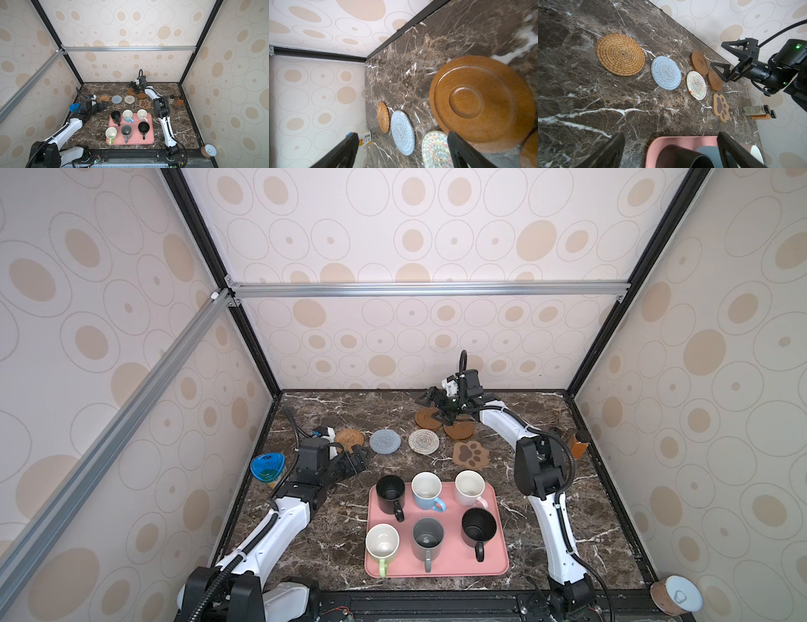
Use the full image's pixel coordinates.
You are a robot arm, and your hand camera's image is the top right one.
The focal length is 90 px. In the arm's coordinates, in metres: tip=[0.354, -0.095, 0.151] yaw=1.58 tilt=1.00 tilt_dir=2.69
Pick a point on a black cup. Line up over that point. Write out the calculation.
Black cup: at (683, 157)
Spot straight below the gripper: (632, 132)
Offset right in the image ≈ 0.075 m
Offset up in the image ≈ -0.038 m
Image right, in the arm's axes = (cos(yaw), sin(yaw)) = (cos(1.58), sin(1.58)) = (-0.009, 1.000)
Image up, in the arm's axes = (-sin(yaw), cos(yaw)) = (-1.000, -0.009)
Move = offset right * image right + offset up * image up = 0.075 * (-0.009, 1.000) + (-0.038) * (-1.000, -0.009) = (0.037, 0.075) m
New position = tip + move = (0.354, -0.095) + (0.037, 0.075) = (0.391, -0.020) m
Length of the move = sqrt(0.037^2 + 0.075^2) = 0.084 m
Lined up to begin with (within 0.02 m)? 0.084 >= 0.02, so no
